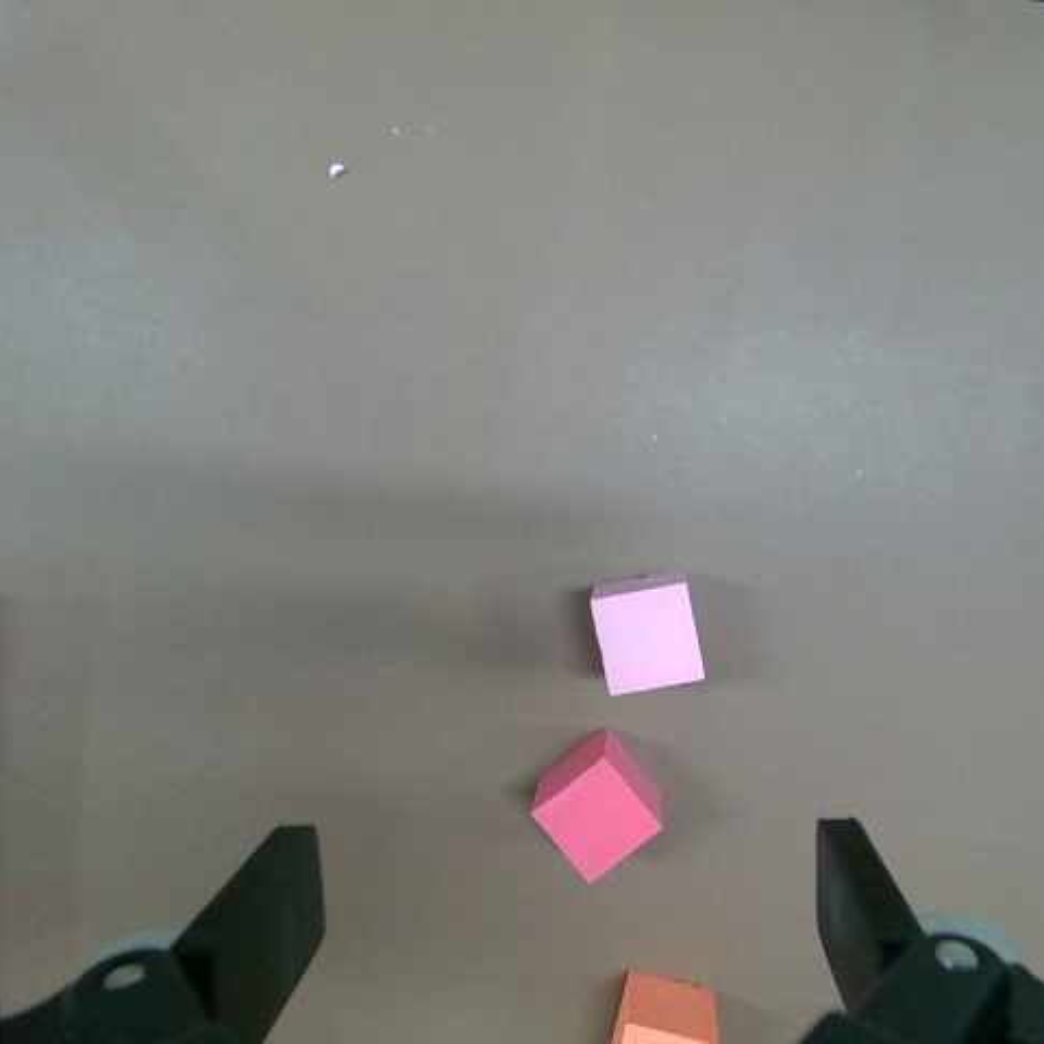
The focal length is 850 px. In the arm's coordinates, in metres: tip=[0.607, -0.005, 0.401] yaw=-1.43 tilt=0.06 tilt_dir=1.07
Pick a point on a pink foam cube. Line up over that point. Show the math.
Pink foam cube: at (644, 618)
Spot straight below the gripper: (633, 565)
Offset right in the image ≈ 0.009 m
Offset up in the image ≈ -0.025 m
Image right, in the arm's axes = (cos(yaw), sin(yaw)) = (cos(-1.43), sin(-1.43)) = (0.140, -0.990)
Image up, in the arm's axes = (-sin(yaw), cos(yaw)) = (0.990, 0.140)
Move = offset right × image right + offset up × image up = 0.009 × (0.140, -0.990) + (-0.025) × (0.990, 0.140) = (-0.023, -0.012) m
New position = tip + move = (0.607, -0.005) + (-0.023, -0.012) = (0.584, -0.017) m
Distance to move = √((-0.023)² + (-0.012)²) = 0.026 m
Lined up already (within 0.02 m)? 0.026 ≥ 0.02, so no
